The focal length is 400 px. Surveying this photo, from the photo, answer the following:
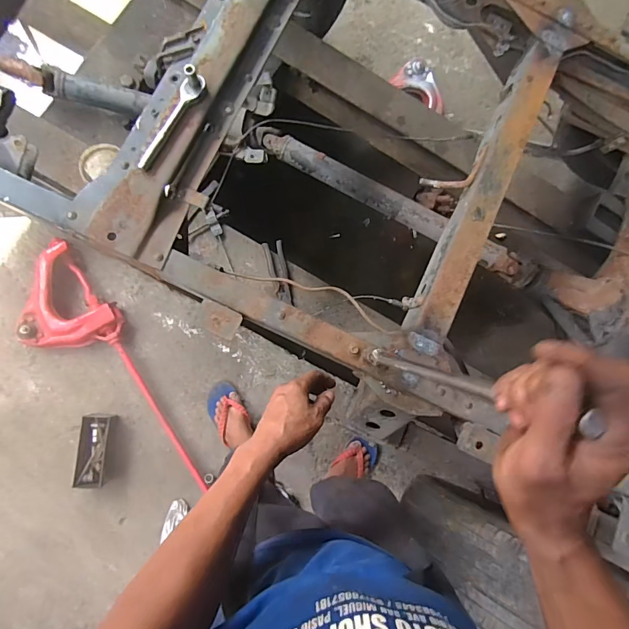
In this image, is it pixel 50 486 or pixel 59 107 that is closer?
pixel 59 107

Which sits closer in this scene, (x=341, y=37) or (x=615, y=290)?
(x=615, y=290)

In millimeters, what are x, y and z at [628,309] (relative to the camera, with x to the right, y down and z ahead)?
(750, -12, 954)

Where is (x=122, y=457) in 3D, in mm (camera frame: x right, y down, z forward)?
(-568, 423, 1182)

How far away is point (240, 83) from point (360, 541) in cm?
77.3

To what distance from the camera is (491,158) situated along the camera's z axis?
757 millimetres

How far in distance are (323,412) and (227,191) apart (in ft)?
3.672

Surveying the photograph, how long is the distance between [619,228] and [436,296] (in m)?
0.768

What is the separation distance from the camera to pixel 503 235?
153.3 centimetres

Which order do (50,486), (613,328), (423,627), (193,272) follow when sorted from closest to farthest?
1. (423,627)
2. (193,272)
3. (613,328)
4. (50,486)

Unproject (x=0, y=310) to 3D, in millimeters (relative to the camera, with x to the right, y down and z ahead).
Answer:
(-944, -11, 1200)

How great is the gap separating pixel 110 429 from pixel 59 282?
46.0 centimetres

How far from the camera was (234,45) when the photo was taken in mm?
711

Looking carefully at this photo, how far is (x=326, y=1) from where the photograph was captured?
111.8 cm

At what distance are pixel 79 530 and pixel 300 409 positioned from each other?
1.055 m

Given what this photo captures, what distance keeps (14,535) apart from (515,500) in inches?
54.89

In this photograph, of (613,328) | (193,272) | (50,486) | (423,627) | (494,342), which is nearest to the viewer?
(423,627)

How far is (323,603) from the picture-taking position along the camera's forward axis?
0.333 metres

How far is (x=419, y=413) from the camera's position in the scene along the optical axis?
0.695m

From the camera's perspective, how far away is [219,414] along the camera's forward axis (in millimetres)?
1217

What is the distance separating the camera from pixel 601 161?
4.045 feet

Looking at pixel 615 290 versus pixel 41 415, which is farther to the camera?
pixel 41 415

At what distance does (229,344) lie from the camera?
1268 millimetres
